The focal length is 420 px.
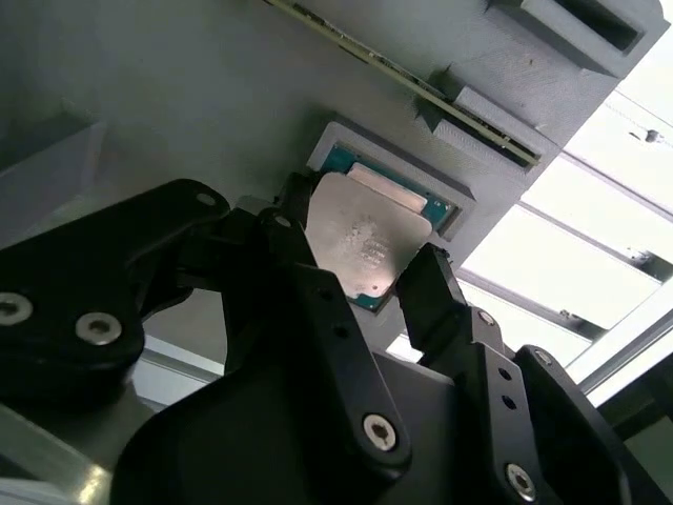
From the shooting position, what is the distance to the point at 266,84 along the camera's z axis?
134 millimetres

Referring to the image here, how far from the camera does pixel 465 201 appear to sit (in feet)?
0.465

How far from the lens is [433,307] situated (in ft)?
0.424

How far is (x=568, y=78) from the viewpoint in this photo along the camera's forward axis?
12.9cm

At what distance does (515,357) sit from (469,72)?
0.087m

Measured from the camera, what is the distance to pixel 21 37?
130mm

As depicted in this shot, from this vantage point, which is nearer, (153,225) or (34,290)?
(34,290)

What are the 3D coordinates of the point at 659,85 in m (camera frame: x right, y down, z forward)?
(0.108, -0.055, 0.137)

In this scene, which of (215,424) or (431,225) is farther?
(431,225)

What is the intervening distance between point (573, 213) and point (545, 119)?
0.152ft

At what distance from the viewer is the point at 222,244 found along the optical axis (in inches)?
3.92

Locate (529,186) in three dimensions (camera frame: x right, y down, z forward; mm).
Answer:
(70, -23, 149)

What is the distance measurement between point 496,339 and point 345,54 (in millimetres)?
96

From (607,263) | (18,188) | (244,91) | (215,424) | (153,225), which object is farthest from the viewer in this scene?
(607,263)

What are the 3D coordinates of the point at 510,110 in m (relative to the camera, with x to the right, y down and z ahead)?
(0.057, -0.045, 0.135)

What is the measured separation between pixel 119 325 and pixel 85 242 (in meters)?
0.021

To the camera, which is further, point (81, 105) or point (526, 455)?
point (81, 105)

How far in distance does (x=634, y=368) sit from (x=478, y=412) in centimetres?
17.7

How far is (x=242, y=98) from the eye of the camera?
0.449 feet

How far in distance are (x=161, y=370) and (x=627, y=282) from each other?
227 mm

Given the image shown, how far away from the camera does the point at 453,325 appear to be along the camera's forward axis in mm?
118

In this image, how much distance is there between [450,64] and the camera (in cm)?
12.8

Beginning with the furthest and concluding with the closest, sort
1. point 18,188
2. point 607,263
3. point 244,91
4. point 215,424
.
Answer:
1. point 607,263
2. point 244,91
3. point 18,188
4. point 215,424
